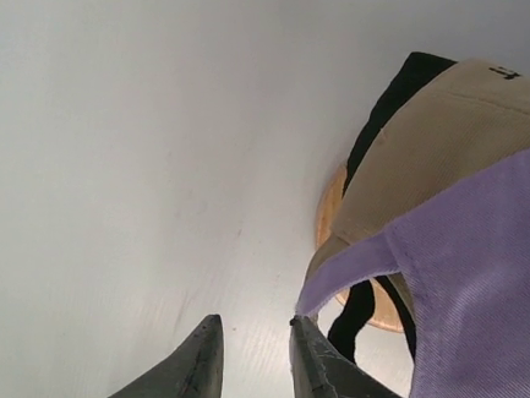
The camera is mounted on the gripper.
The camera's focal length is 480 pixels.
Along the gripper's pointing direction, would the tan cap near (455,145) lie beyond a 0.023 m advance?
yes
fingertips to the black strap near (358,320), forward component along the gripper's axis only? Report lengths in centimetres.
3.4 cm along the approach axis.
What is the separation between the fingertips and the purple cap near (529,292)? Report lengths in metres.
The fingertips are 0.082 m from the purple cap near (529,292).
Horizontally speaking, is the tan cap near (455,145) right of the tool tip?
yes
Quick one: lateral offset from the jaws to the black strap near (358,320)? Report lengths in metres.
0.044 m to the right or so.
